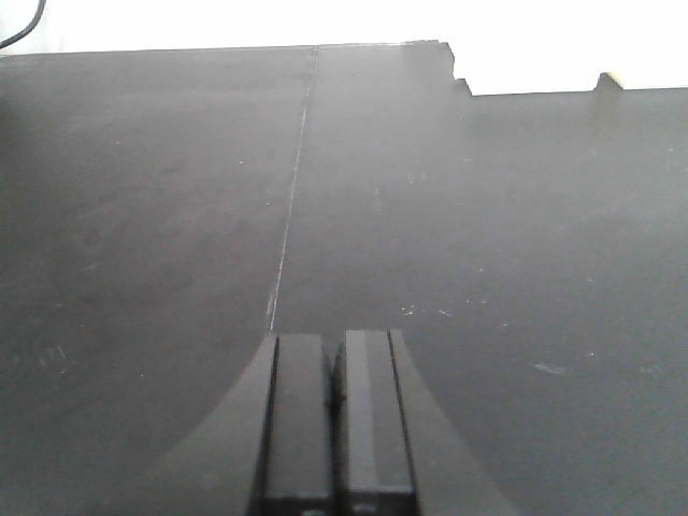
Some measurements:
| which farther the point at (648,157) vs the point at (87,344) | the point at (648,157) |
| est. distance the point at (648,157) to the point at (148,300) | 41.0cm |
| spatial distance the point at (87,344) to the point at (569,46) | 49.1cm |
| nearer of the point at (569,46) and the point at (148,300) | the point at (148,300) |
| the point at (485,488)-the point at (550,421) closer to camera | the point at (485,488) |
